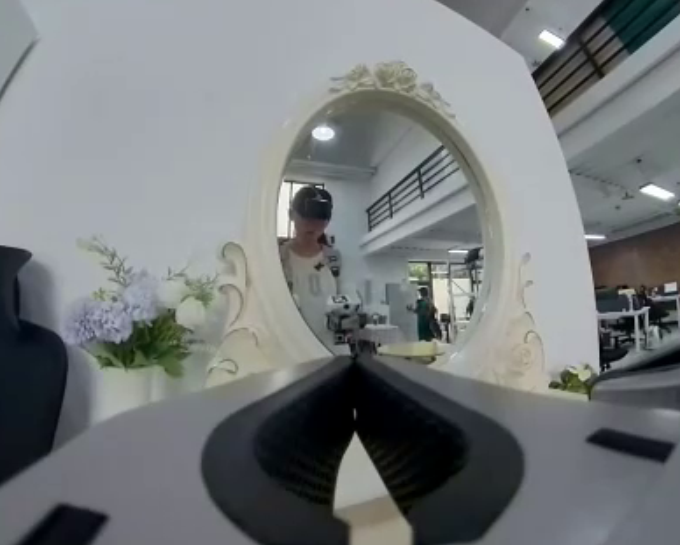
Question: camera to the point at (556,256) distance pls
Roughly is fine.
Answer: 57 cm.

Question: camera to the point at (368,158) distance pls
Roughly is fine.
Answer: 52 cm.

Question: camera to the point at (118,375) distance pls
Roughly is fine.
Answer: 26 cm.

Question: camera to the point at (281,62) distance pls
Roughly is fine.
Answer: 46 cm.

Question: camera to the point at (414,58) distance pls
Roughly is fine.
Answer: 55 cm.

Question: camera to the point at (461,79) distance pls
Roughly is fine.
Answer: 58 cm.

